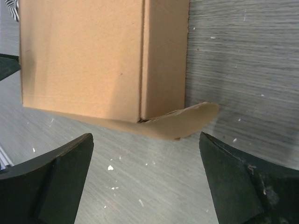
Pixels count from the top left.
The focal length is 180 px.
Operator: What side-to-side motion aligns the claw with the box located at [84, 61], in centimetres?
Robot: 5.6 cm to the left
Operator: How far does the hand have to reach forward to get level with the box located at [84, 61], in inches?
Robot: Roughly 2.6 in
